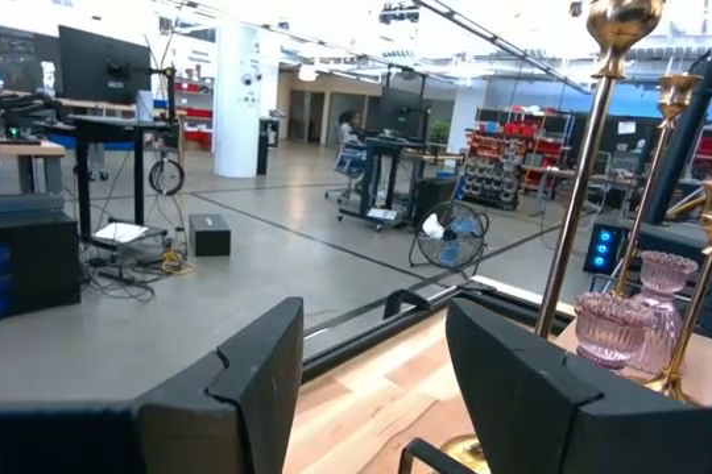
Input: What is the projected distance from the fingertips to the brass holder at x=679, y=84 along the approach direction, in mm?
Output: 285 millimeters.
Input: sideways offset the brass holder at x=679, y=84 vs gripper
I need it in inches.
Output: Right by 10.9 inches.
